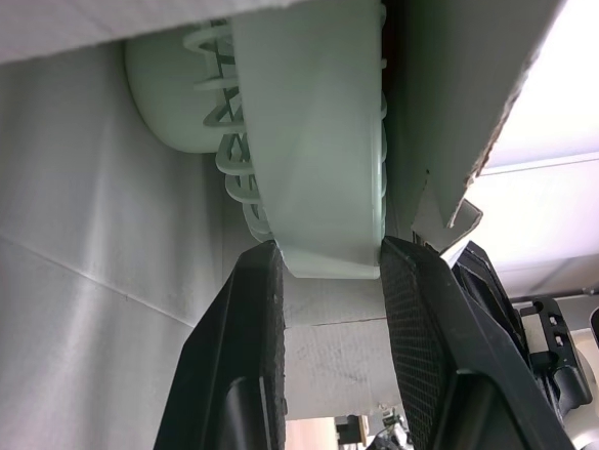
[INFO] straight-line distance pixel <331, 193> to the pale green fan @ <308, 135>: 0.013 meters
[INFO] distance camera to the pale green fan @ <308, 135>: 0.071 meters
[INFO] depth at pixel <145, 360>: 0.110 meters
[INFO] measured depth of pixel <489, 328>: 0.063 meters
